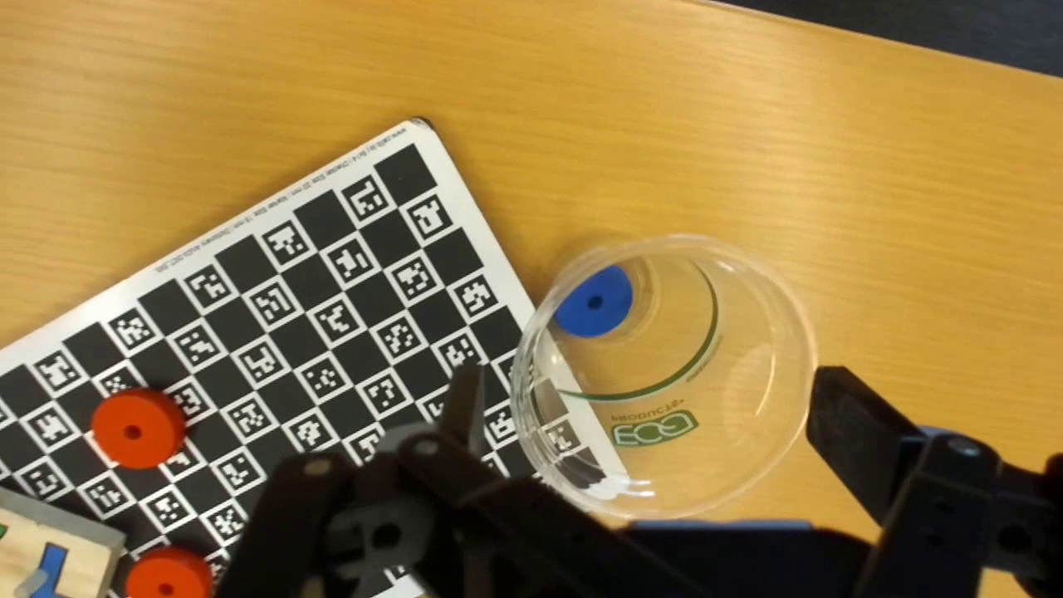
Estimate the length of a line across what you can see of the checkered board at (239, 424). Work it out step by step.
True size ≈ 23.4 cm
Edges: (79, 514), (512, 272)
Apparent size = √((512 - 79)² + (514 - 272)²) = 496 px
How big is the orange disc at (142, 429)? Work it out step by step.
True size ≈ 3.6 cm
Edges: (109, 397), (169, 456)
Apparent size = √((169 - 109)² + (456 - 397)²) = 84 px
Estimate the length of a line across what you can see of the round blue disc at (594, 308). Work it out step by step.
True size ≈ 3.4 cm
Edges: (567, 332), (629, 279)
Apparent size = √((629 - 567)² + (332 - 279)²) = 82 px
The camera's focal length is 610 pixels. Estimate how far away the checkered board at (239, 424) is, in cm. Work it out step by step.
Depth = focal length × true size / apparent size = 610 × 23.4 / 496 = 28.8 cm
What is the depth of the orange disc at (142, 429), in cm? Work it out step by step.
Depth = focal length × true size / apparent size = 610 × 3.6 / 84 = 26.1 cm
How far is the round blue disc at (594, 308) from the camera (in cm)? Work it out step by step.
Depth = focal length × true size / apparent size = 610 × 3.4 / 82 = 25.3 cm
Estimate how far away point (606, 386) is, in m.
0.299
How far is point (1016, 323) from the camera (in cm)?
30.9
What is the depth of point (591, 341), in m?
0.292
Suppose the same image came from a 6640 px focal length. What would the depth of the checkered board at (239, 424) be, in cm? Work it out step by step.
Depth = focal length × true size / apparent size = 6640 × 23.4 / 496 = 313.3 cm
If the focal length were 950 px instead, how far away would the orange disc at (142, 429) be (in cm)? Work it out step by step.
Depth = focal length × true size / apparent size = 950 × 3.6 / 84 = 40.7 cm
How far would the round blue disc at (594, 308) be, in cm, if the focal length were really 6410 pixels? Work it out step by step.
Depth = focal length × true size / apparent size = 6410 × 3.4 / 82 = 265.8 cm
